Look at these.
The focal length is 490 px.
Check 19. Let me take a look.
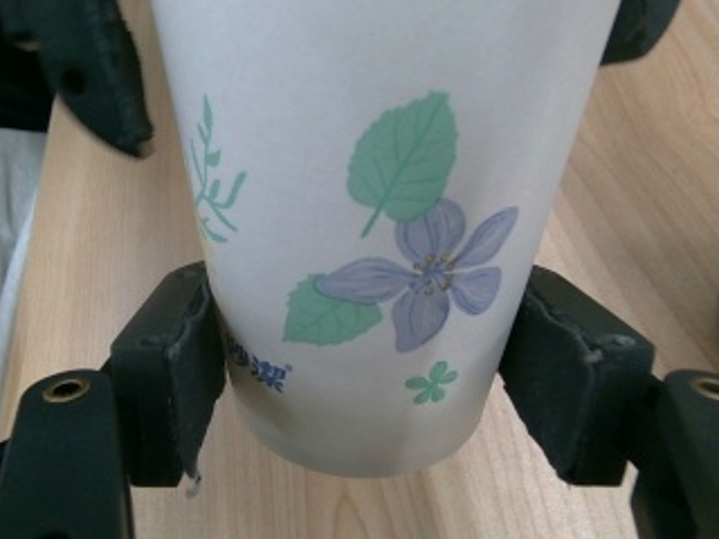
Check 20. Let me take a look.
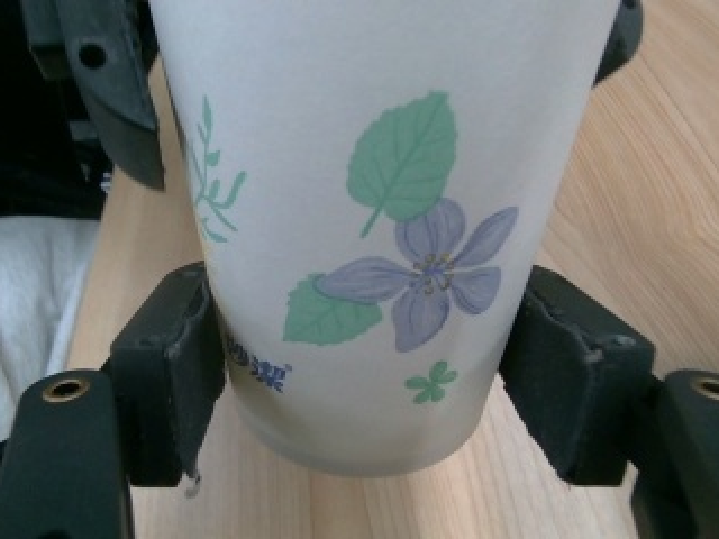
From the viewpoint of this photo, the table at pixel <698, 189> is 0.251 m away.
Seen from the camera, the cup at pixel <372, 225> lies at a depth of 0.059 m.
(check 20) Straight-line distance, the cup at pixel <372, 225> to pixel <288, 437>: 0.046 m.
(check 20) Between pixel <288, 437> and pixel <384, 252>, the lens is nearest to pixel <384, 252>.
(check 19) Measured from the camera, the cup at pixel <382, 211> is 0.057 m away.
